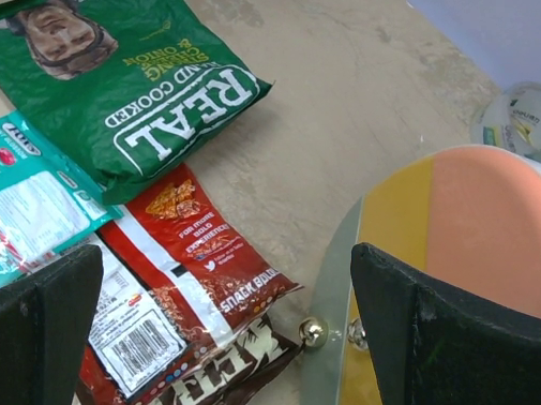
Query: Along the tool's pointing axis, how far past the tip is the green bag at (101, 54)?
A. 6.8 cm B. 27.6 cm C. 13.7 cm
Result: B
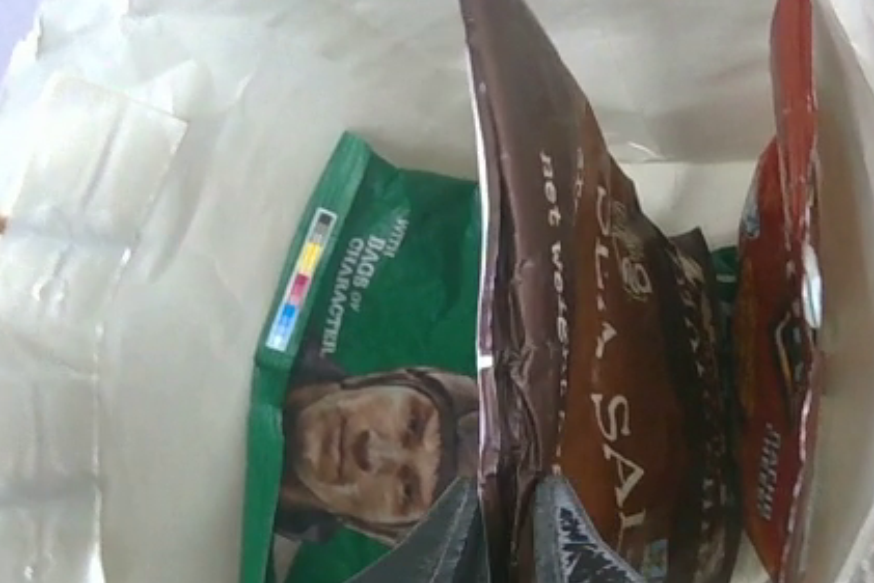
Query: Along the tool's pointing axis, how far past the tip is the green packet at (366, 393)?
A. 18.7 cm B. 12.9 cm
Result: B
